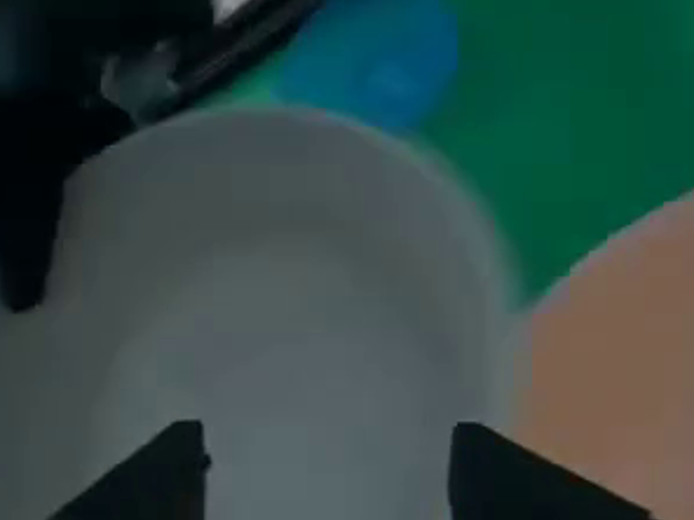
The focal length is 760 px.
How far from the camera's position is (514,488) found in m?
0.08

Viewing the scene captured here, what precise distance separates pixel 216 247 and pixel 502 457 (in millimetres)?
156

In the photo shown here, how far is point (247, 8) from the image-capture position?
2.260ft

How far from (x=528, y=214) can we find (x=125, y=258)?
22.4 cm

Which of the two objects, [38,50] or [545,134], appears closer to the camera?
[38,50]

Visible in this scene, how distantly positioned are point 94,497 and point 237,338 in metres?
0.16

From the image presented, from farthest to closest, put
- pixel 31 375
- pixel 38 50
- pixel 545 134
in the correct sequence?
1. pixel 545 134
2. pixel 31 375
3. pixel 38 50

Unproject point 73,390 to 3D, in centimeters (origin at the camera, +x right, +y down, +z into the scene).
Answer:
(-8.6, 4.1, 22.8)

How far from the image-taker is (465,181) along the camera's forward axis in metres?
0.43

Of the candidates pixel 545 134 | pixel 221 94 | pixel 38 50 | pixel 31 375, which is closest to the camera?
pixel 38 50

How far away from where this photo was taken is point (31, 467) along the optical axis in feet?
0.70

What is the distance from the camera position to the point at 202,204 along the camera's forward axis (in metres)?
0.23

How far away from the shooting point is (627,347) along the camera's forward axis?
26.4 centimetres

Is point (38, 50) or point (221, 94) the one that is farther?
point (221, 94)

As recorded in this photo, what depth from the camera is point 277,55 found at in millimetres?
634

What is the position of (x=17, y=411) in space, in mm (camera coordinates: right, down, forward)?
(-99, 45, 216)

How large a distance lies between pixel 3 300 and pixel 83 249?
2.8cm

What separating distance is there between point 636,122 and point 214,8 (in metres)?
0.27

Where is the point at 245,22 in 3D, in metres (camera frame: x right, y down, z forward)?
(-0.091, -0.207, 0.678)

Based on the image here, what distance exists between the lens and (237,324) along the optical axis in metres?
0.23

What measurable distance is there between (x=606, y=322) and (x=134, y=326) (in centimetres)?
15.6

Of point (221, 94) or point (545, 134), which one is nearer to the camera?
point (545, 134)

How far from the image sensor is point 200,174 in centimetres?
22.2
